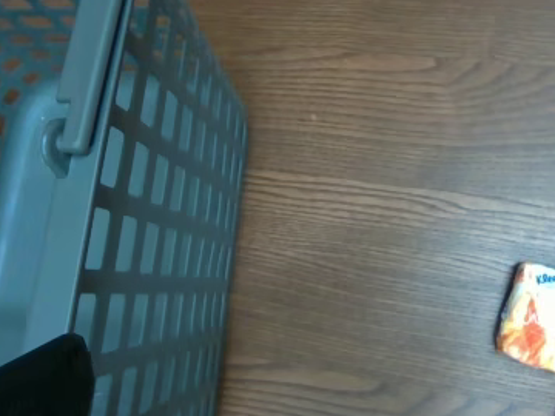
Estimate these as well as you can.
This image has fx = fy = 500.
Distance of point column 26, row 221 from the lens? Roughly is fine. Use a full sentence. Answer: The scene depth at point column 26, row 221 is 52 cm.
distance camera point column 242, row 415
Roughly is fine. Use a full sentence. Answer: The picture puts point column 242, row 415 at a depth of 44 cm.
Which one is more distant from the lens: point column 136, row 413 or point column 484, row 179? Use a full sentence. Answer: In terms of distance to the camera, between point column 136, row 413 and point column 484, row 179 the larger belongs to point column 484, row 179.
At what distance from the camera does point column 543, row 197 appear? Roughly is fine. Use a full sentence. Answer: From the viewpoint of this photo, point column 543, row 197 is 39 cm away.
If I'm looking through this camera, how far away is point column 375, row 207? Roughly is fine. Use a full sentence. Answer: From where the picture was taken, point column 375, row 207 is about 43 cm away.
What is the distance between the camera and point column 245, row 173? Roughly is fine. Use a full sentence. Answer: The camera's distance to point column 245, row 173 comes out to 47 cm.
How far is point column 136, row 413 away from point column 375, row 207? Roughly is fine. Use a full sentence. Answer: Between point column 136, row 413 and point column 375, row 207, the distance is 24 cm.
